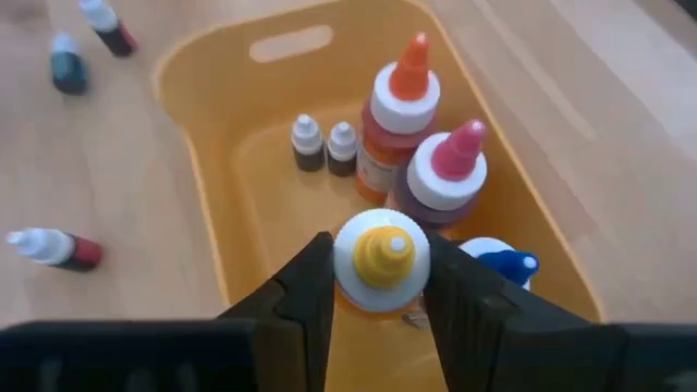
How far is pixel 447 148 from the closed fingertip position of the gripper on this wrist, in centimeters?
4.3

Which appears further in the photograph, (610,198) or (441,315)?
(610,198)

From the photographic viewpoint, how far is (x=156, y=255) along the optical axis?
0.697 ft

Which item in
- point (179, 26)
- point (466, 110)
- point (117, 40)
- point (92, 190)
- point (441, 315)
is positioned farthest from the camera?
point (179, 26)

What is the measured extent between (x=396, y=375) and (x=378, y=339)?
2.0 cm

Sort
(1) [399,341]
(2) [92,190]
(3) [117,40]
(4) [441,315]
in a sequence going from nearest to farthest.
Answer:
(4) [441,315], (1) [399,341], (2) [92,190], (3) [117,40]

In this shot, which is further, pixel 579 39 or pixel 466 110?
pixel 579 39

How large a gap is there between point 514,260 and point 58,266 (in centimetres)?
22.3

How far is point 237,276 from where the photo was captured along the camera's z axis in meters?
0.18

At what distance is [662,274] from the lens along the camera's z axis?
0.21 metres

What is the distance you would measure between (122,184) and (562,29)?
34.9 cm

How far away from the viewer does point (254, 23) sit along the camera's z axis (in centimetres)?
17.9

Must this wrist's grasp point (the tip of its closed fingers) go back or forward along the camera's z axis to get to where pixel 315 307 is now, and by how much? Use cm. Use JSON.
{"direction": "back", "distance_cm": 4.2}

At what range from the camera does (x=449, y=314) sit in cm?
8.9

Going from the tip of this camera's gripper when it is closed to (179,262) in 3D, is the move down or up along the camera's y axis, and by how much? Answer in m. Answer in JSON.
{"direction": "down", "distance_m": 0.021}

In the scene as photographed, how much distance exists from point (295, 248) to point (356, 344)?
65 millimetres

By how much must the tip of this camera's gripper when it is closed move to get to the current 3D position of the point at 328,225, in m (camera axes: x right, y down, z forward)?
(-0.023, -0.001, 0.111)

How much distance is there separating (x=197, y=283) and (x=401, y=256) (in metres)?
0.16

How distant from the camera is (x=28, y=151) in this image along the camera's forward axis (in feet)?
0.77

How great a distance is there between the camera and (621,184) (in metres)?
0.24

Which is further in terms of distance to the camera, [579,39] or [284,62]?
[579,39]

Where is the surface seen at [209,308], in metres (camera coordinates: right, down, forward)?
(-0.080, 0.064, 0.203)

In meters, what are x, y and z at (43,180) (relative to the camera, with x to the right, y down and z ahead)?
(-0.198, -0.011, 0.228)

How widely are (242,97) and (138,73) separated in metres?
0.11

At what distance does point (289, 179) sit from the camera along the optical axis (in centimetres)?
23.0

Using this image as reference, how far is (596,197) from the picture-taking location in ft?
0.76

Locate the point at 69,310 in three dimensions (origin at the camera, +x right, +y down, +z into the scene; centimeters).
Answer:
(-15.9, 6.5, 20.0)
